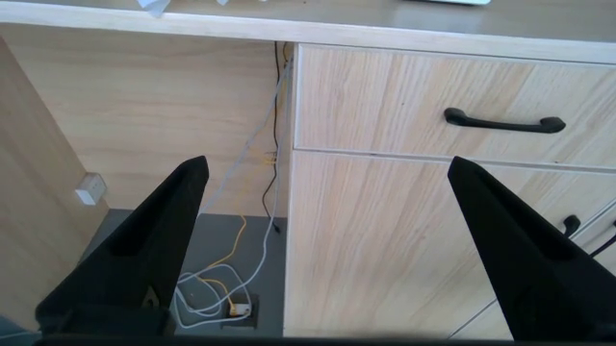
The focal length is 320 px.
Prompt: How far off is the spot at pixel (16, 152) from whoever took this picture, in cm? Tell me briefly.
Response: Depth: 85.9 centimeters.

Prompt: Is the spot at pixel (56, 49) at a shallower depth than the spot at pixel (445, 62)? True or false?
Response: false

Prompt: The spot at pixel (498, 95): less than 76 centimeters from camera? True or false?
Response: true

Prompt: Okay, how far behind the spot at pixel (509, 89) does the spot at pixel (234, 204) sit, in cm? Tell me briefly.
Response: 91.2 centimeters behind.

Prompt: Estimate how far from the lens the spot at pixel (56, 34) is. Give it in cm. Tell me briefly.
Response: It's 78.4 centimeters away.

